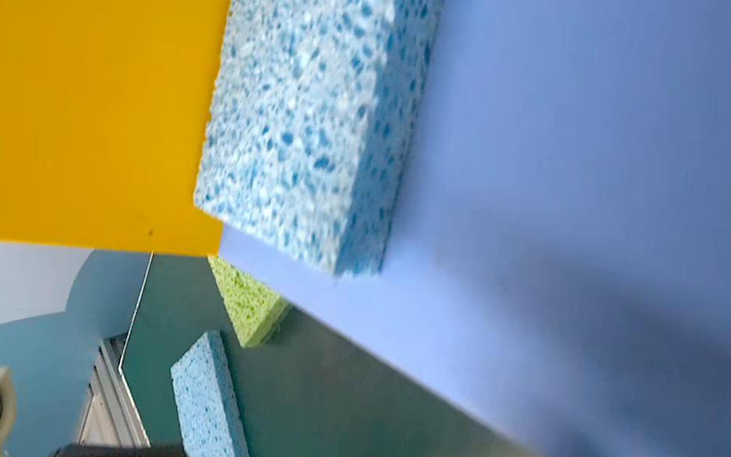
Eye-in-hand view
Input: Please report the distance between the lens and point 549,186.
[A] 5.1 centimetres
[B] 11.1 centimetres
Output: B
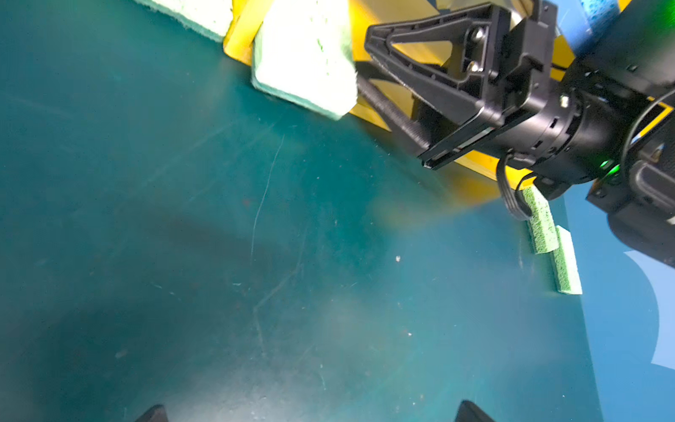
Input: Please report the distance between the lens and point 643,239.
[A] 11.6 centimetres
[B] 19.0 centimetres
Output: B
